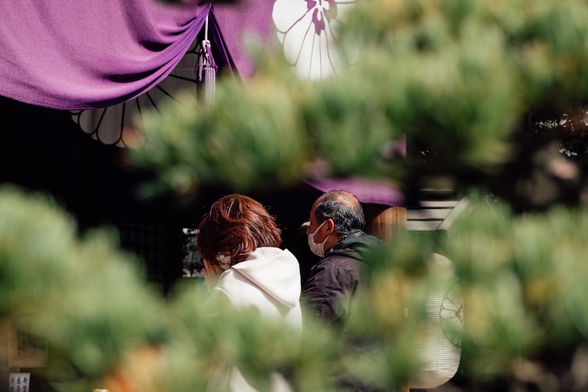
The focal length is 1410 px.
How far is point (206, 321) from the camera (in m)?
2.710
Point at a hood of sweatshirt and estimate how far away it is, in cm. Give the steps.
Location: (271, 274)
Edges: (243, 260), (300, 288)
Span in the image = sqrt((300 - 243)^2 + (288 - 260)^2) = 64 px
Real span: about 19.1 cm
Depth = focal length * real span / span in the image = 1410 * 19.1 / 64 = 420.8 cm
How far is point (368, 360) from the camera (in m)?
2.786
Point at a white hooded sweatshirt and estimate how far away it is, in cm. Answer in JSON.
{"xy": [274, 304], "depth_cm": 428.1}
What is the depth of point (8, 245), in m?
2.574
